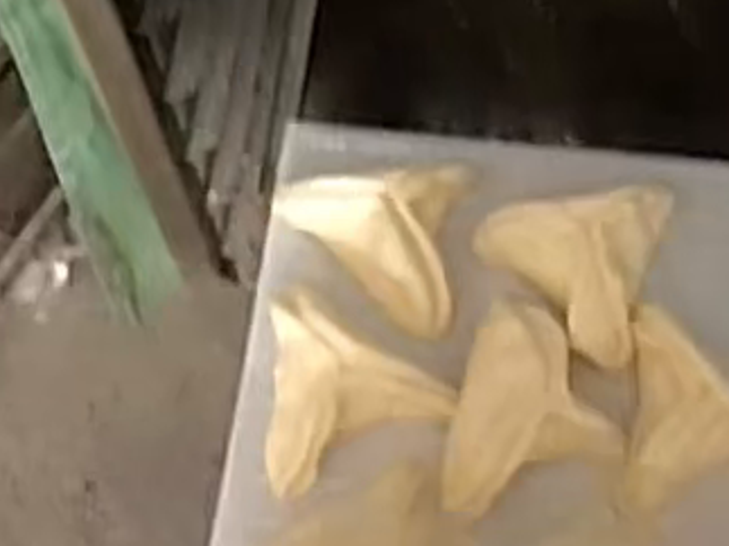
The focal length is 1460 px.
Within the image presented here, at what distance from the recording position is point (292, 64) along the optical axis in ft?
4.78

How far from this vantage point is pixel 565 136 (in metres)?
1.67

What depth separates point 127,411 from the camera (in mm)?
1489

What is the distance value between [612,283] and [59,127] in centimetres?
58.7

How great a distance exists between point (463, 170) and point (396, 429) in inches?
6.41

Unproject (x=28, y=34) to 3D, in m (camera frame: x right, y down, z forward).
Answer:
(-0.250, -0.178, 1.094)

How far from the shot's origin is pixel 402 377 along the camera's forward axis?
29.86 inches

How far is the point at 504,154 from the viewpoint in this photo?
2.780 feet

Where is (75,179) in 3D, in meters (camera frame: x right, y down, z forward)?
(-0.251, -0.082, 1.278)

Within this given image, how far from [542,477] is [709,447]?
86mm

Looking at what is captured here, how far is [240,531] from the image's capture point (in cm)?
75.0

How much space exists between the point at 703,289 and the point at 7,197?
0.89 metres

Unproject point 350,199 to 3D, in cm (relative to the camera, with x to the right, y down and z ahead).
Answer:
(-0.7, -4.0, 78.7)

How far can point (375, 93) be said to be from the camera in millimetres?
1644

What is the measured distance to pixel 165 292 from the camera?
1.49 meters

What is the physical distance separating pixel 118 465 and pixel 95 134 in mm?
382

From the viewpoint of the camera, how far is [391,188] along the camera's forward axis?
30.90 inches

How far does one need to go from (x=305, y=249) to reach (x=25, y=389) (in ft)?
2.48
